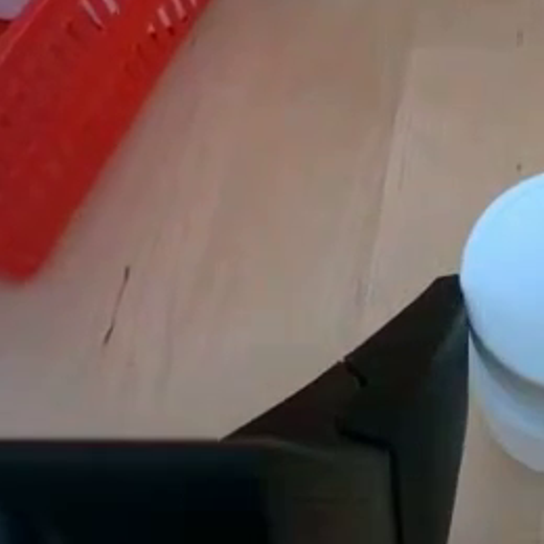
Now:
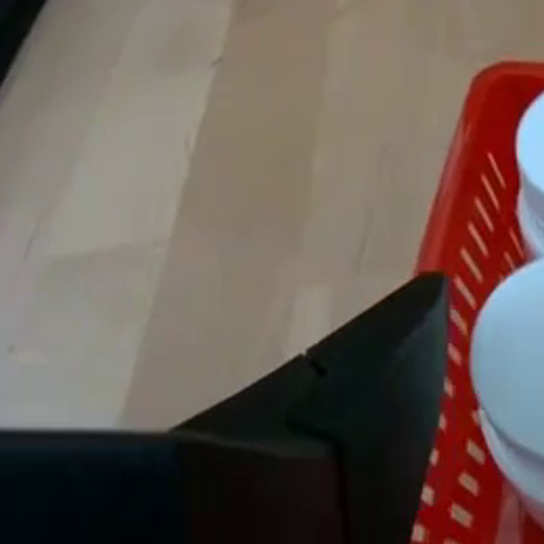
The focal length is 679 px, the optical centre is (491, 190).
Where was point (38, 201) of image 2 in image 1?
out of view
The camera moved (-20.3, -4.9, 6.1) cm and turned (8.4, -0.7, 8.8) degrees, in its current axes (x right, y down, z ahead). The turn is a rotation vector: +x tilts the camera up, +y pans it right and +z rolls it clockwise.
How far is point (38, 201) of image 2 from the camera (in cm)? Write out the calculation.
In image 1: out of view, so can't triangulate
Estimated depth ~ 24.8 cm
